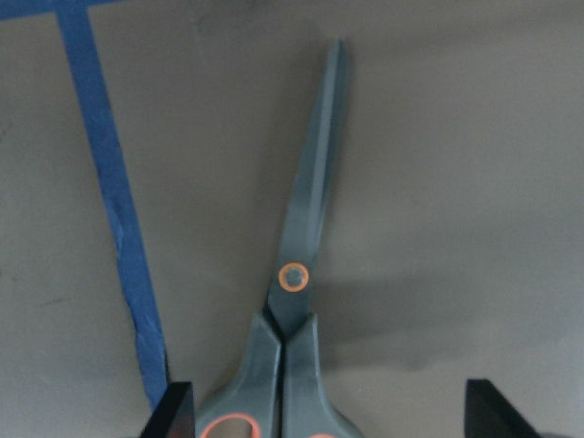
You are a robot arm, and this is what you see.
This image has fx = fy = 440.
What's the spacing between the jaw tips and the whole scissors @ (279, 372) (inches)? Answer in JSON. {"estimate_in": 0.8}
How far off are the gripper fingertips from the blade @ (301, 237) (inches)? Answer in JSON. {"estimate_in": 2.2}
